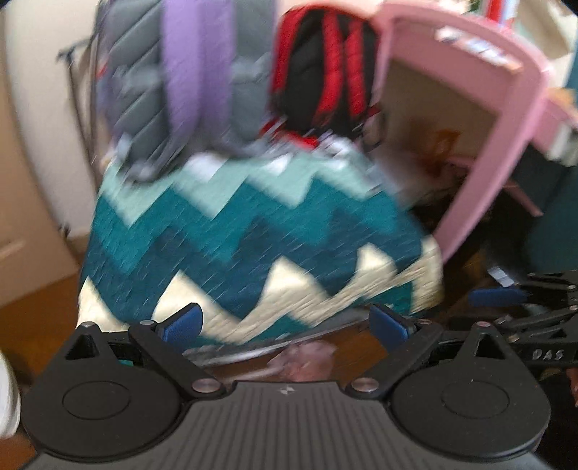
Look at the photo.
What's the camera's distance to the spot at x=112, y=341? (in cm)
8 cm or so.
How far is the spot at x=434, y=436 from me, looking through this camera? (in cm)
The spot at x=434, y=436 sits about 4 cm away.
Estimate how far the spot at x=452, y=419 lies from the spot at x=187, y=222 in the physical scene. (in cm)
Close to 43 cm.
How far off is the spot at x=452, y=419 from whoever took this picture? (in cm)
It's 4 cm away.
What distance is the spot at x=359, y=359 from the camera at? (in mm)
It's roughly 681 mm from the lens.
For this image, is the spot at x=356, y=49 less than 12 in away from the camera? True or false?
False.
